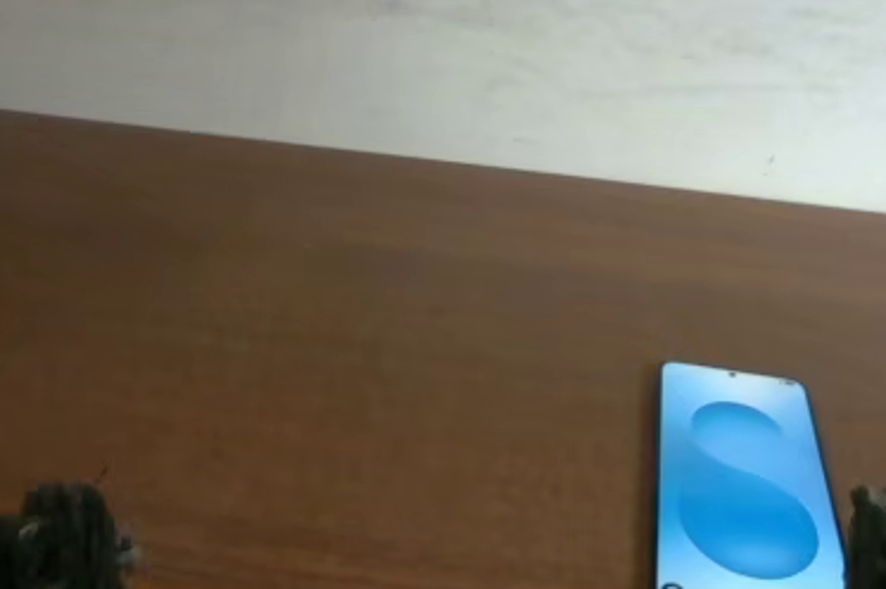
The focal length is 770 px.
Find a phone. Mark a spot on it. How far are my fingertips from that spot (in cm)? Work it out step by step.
Where the fingertips would meet: pixel (488, 533), depth ≈ 9.5 cm
Phone: pixel (749, 533), depth ≈ 31.1 cm
Ahead = object depth − fingertip depth = 31.1 − 9.5 = 21.6 cm
Right of the fingertips ≈ 10.3 cm
Down from the fingertips ≈ 7.7 cm
Total distance = √(ahead² + right² + down²) = √(21.6² + 10.3² + 7.7²) = 25.1 cm
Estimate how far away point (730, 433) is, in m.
0.361
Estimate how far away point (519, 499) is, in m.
0.325
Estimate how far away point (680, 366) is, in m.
0.404
